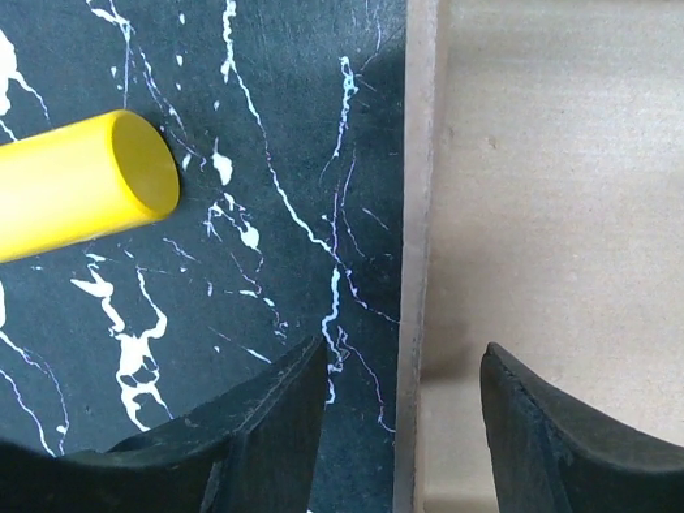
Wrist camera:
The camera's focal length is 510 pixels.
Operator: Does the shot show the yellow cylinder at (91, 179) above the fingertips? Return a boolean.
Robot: true
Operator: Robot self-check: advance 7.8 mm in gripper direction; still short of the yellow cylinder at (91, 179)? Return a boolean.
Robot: true
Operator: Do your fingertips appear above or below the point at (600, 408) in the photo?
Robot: above
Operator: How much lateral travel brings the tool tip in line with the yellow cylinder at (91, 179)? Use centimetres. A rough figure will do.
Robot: left: 8 cm
